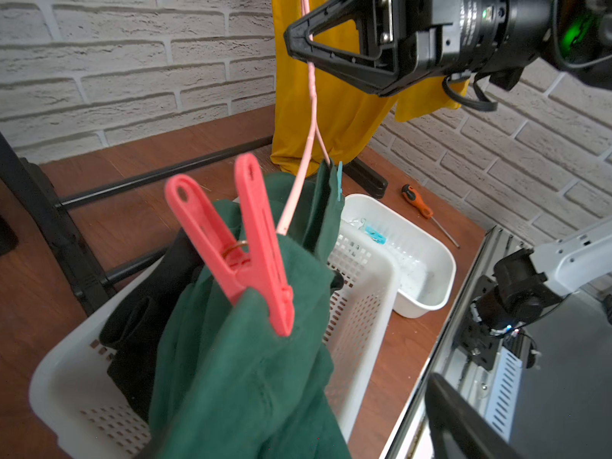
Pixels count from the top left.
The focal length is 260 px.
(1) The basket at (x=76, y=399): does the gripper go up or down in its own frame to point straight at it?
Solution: Down
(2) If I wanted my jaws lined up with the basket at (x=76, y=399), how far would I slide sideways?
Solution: 21.7 centimetres left
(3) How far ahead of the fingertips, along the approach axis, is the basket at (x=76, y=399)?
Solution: About 7.7 centimetres
